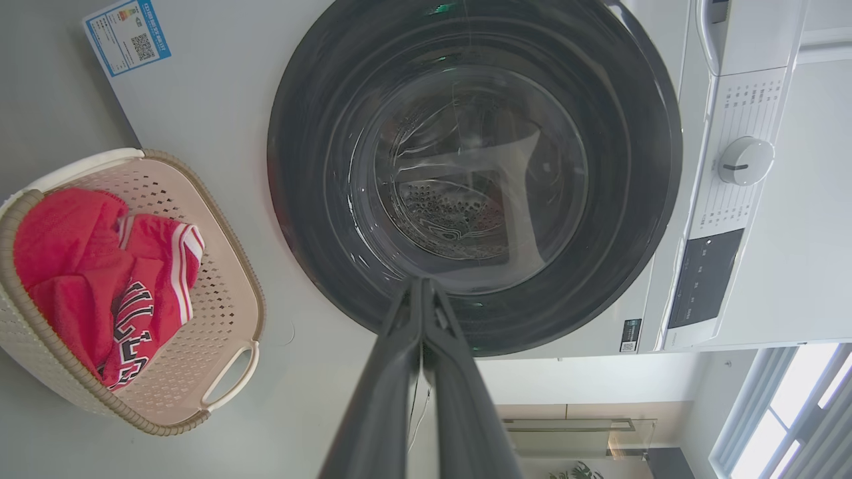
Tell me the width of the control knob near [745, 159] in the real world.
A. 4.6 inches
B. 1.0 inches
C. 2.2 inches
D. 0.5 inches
C
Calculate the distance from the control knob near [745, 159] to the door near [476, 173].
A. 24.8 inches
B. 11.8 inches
B
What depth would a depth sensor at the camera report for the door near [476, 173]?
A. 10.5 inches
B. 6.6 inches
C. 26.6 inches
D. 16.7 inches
D
